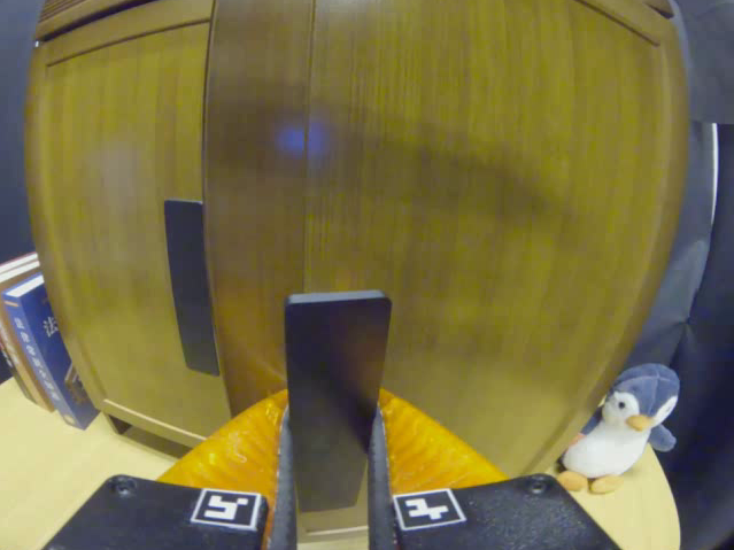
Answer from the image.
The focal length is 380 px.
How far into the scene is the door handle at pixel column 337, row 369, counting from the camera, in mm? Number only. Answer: 101
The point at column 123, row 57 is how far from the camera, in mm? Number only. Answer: 106
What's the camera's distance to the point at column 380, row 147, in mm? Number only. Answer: 105
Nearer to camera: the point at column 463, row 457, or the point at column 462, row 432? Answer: point at column 463, row 457
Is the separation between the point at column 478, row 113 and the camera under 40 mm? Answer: No
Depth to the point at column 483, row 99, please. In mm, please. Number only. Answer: 95
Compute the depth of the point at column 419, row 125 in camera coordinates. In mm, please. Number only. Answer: 101
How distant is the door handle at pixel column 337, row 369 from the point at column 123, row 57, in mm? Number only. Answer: 167
